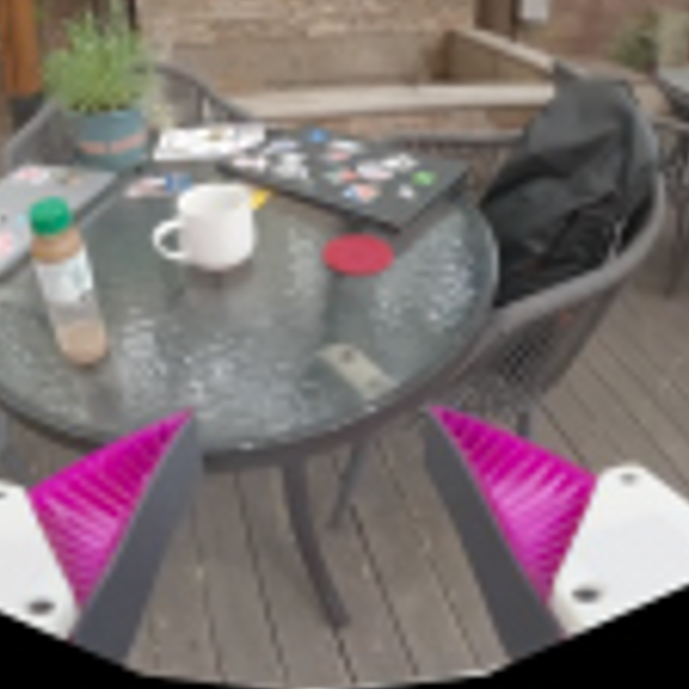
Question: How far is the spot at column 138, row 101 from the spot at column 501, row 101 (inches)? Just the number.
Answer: 75.1

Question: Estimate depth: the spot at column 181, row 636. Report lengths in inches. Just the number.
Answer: 37.2

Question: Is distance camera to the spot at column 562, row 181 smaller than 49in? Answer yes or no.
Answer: Yes

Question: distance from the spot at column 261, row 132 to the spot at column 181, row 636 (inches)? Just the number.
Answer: 42.0

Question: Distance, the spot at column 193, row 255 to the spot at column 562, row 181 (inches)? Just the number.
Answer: 23.5

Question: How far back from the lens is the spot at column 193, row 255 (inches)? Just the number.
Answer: 24.8

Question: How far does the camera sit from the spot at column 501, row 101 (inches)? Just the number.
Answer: 87.5

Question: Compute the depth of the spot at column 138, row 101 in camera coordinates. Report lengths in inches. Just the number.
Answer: 32.2

